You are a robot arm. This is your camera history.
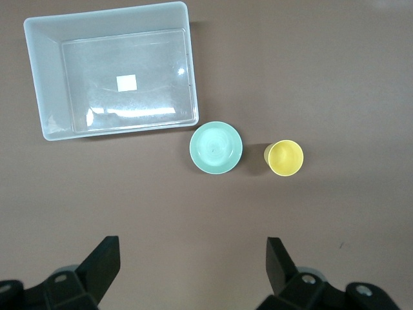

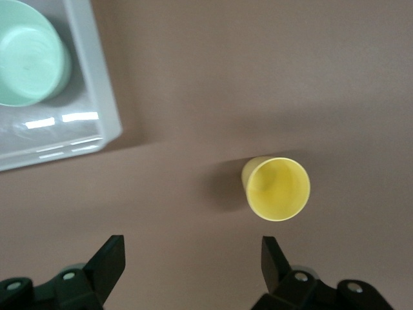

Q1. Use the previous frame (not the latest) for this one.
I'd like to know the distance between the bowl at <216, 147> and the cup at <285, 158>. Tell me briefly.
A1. Roughly 168 millimetres.

